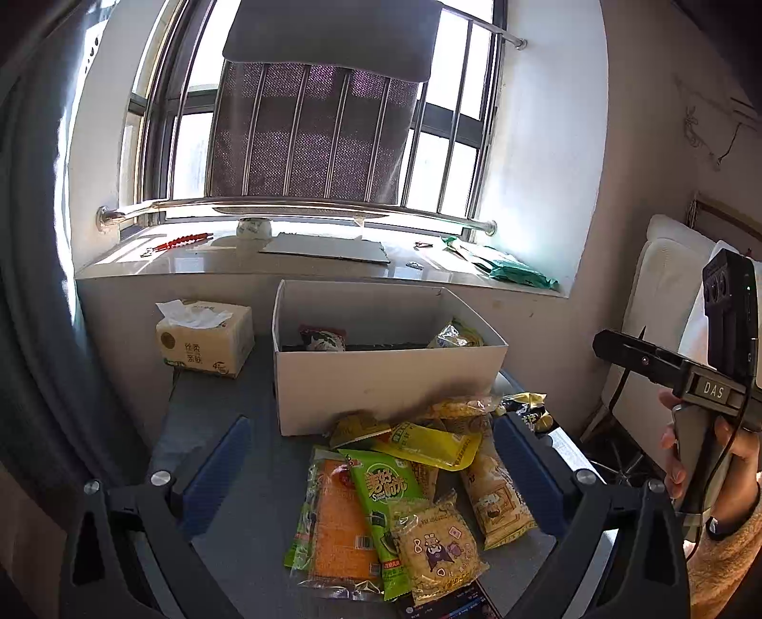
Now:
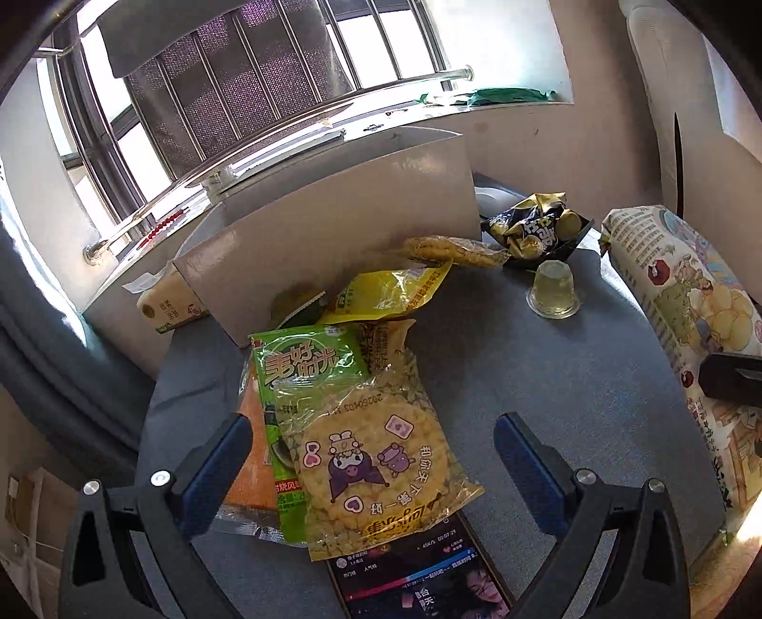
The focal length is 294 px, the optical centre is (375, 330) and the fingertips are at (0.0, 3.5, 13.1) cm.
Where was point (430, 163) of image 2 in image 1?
[482, 359]
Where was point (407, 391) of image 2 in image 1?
[456, 513]
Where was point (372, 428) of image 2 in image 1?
[443, 533]
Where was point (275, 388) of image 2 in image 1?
[375, 500]
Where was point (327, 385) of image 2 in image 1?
[406, 503]
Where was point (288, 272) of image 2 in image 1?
[362, 400]
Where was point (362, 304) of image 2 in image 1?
[417, 449]
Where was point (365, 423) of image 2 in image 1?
[439, 529]
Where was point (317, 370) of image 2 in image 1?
[395, 490]
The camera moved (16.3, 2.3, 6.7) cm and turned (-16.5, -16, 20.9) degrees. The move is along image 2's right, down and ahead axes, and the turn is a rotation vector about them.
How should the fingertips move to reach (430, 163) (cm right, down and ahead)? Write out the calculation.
In image 1: (482, 359)
Lens distortion: noticeable, but triangulation still works here
Corrected for the turn = (482, 359) rotated by (16.5, 16, -20.9) degrees = (581, 207)
Disparity in x = 581 - 430 = 151 px
Pixels from centre = 581 - 375 = 206 px
Depth = (focal length * move right - pixels from centre * move ahead) / disparity = (294 * 16.3 - 206 * 6.7) / 151 = (4792.2 - 1380.2) / 151 = 3412 / 151 = 22.6 cm
Right of the camera ~ 4.9 cm
Down from the camera ~ -14.8 cm
From the fingertips = (right, down, depth) - fingertips = (4.9, -14.8, 22.6) - (0.0, 3.5, 13.1) = (4.9, -18.3, 9.5) cm
If I closed now, would that point be between the fingertips? no
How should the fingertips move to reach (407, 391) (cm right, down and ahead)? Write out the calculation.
In image 1: (456, 513)
Lens distortion: too large to triangulate
Depth by eye ~ 15.3 cm
Right of the camera = (x - centre x) * depth / focal length = (407 - 375) * 15.3 / 294 = 1.7 cm
Down from the camera = (y - centre y) * depth / focal length = (391 - 330) * 15.3 / 294 = 3.2 cm
From the fingertips = (right, down, depth) - fingertips = (1.7, 3.2, 15.3) - (0.0, 3.5, 13.1) = (1.7, -0.3, 2.2) cm
If I closed now, would that point be between the fingertips? no
